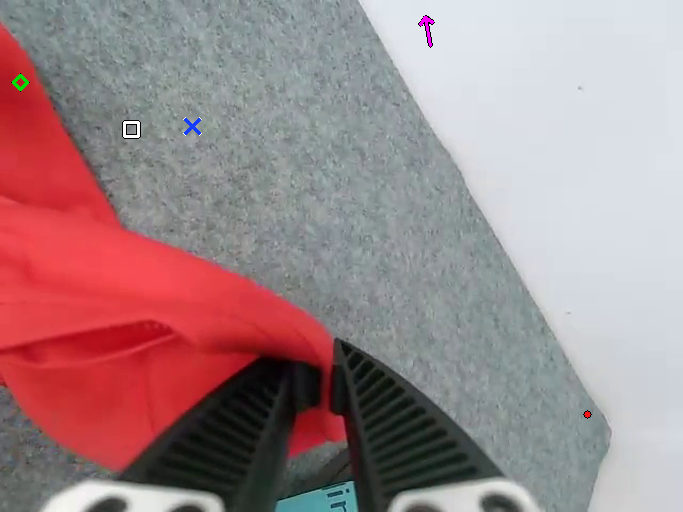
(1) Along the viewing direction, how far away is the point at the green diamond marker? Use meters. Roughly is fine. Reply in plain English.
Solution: Approximately 0.22 meters.
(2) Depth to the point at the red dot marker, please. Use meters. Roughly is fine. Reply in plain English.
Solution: The camera is 0.59 meters from the point at the red dot marker.
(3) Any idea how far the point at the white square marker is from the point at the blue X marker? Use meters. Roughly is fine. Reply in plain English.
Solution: About 0.04 meters apart.
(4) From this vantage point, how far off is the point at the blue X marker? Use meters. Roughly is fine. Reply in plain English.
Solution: I'd say 0.30 meters.
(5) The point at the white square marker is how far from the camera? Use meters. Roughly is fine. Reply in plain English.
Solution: About 0.27 meters from the camera.
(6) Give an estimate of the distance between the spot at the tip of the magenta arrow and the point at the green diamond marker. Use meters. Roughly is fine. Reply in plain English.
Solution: About 0.33 meters.
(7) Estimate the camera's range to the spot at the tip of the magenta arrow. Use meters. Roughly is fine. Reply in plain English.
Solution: Looks like 0.43 meters.
